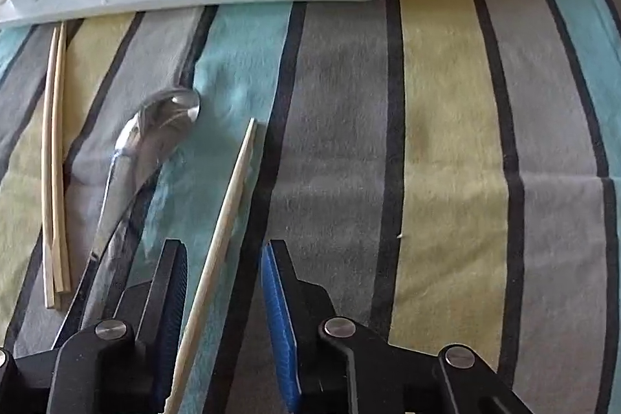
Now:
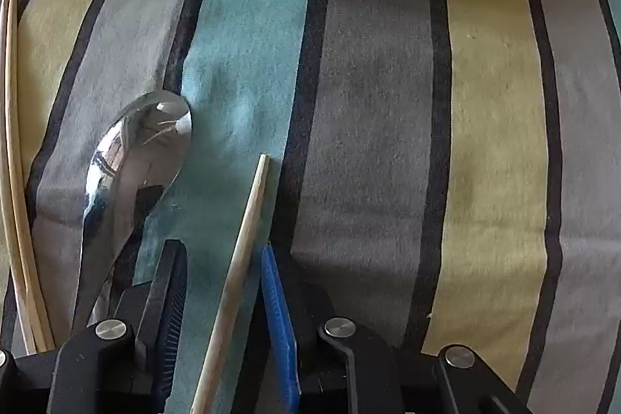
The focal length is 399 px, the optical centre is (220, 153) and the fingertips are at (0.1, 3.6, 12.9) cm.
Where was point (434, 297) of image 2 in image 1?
[402, 220]
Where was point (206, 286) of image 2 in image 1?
[205, 218]
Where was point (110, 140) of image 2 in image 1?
[133, 124]
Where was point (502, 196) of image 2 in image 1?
[456, 141]
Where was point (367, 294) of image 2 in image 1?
[340, 219]
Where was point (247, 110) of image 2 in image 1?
[242, 93]
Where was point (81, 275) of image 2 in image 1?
[102, 222]
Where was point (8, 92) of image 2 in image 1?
[55, 96]
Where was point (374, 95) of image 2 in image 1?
[340, 75]
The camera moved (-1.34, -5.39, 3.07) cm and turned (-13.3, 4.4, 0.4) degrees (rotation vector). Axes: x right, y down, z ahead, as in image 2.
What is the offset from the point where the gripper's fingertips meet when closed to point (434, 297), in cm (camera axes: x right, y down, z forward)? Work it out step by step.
In image 1: (402, 220)
Lens distortion: too large to triangulate
Depth by eye ≈ 10.9 cm
Right of the camera ≈ 6.9 cm
Down from the camera ≈ 4.6 cm
From the fingertips = (right, down, depth) − fingertips = (6.9, 4.6, 10.9) − (0.1, 3.6, 12.9) = (6.8, 1.0, -2.0) cm
Between the fingers? no
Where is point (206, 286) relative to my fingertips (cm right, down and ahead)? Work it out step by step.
In image 1: (205, 218)
Lens distortion: small
With the camera's turn undone = (205, 218) rotated by (13.3, -4.4, -0.4) degrees = (174, 125)
Shift in y = 125 − 286 = -161 px
Pixels from centre = 125 − 153 = -28 px
Depth = (focal length × move down − pixels from centre × move ahead) / shift = (399 × (-5.39) − (-28) × 3.07) / (-161) = (-2150.61 − (-85.96)) / (-161) = -2064.65 / (-161) = 12.8 cm
Right of the camera = (x − centre x) × depth / focal length = (206 − 220) × 12.8 / 399 = -0.4 cm
Down from the camera = (y − centre y) × depth / focal length = (286 − 153) × 12.8 / 399 = 4.3 cm
From the fingertips = (right, down, depth) − fingertips = (-0.4, 4.3, 12.8) − (0.1, 3.6, 12.9) = (-0.5, 0.7, -0.1) cm
Between the fingers? yes
